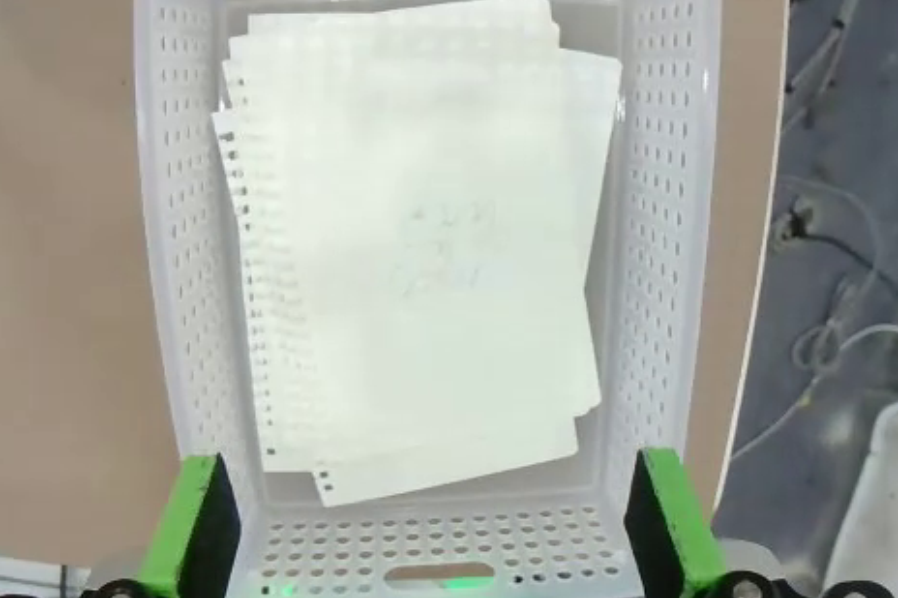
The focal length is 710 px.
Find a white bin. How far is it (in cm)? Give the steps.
Position in the image: (637, 0)
Edge pixels: (151, 266), (703, 266)
Apparent size = 703 - 151 = 552 px
Physical size ≈ 21.2 cm
Depth = focal length × physical size / apparent size = 710 × 21.2 / 552 = 27.3 cm
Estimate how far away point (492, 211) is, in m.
0.325
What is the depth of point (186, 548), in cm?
10.8
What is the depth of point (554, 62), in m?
0.307
